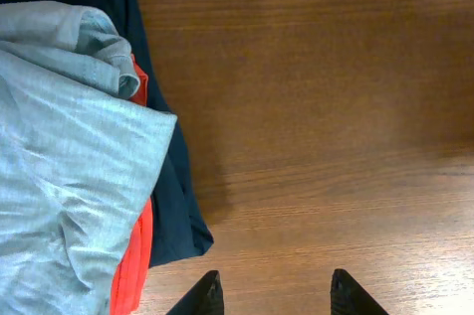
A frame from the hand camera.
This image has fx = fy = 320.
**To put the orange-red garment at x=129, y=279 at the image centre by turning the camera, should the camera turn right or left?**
left

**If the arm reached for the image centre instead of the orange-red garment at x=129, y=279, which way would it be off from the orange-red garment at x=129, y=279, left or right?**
right

